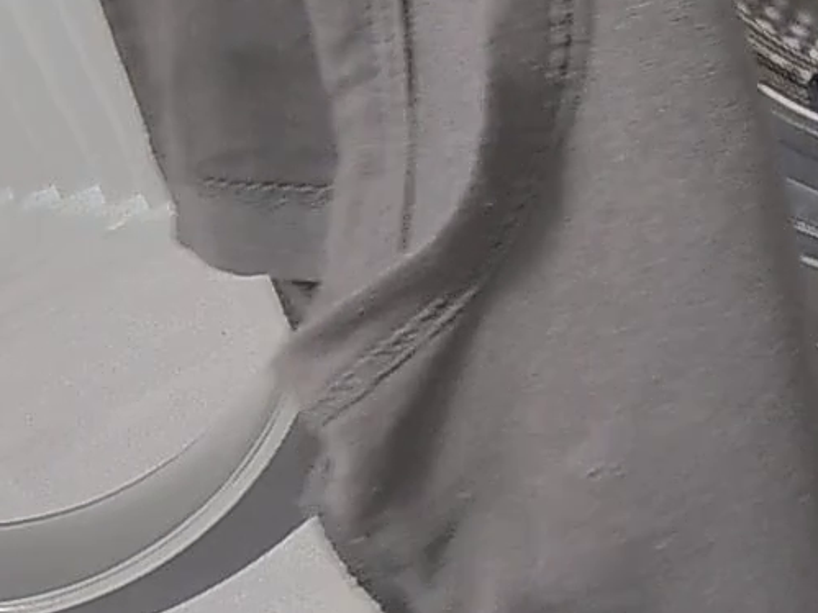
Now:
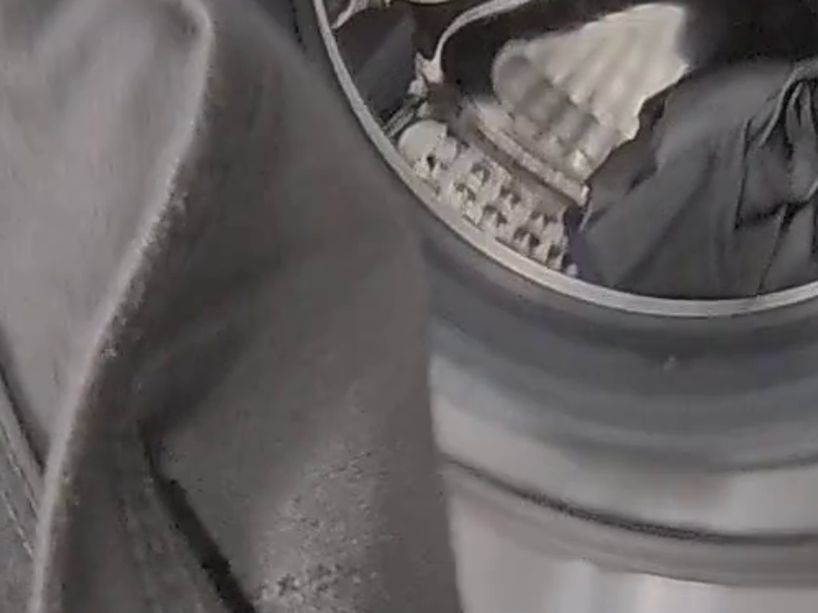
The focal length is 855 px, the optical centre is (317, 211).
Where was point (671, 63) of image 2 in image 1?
out of view
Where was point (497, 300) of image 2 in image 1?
[793, 145]
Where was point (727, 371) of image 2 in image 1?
out of view
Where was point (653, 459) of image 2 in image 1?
out of view
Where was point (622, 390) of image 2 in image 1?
out of view
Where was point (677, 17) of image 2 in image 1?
out of view
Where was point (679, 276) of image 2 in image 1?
out of view
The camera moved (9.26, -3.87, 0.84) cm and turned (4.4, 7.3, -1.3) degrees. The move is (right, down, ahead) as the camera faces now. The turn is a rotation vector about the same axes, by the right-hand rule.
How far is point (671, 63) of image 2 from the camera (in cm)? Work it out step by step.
Same point in image 1: out of view, so can't triangulate
Estimated depth ≈ 54.5 cm
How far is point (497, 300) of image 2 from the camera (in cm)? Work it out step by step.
Same point in image 1: (793, 145)
Lens distortion: too large to triangulate
Estimated depth ≈ 39.0 cm
